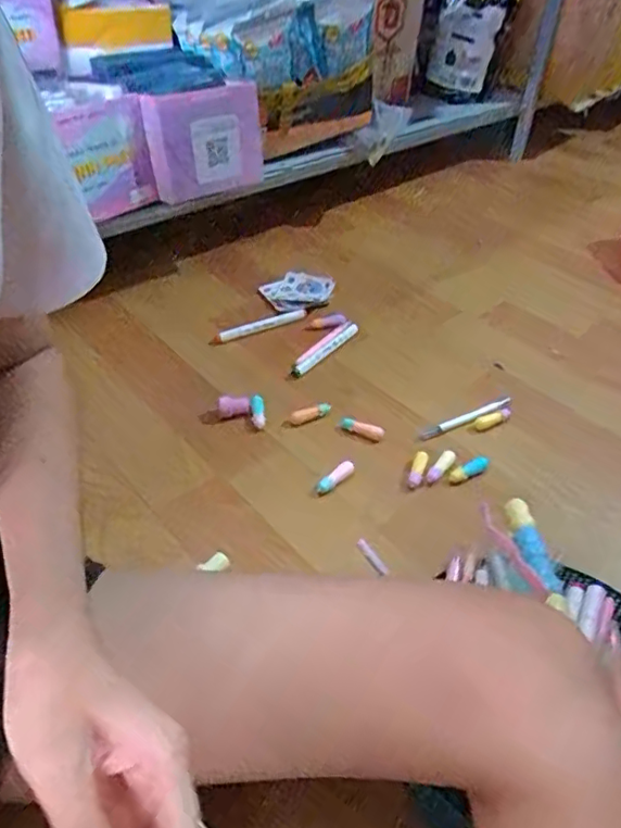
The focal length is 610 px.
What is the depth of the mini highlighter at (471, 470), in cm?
68.6
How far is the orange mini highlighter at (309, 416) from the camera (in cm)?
74.6
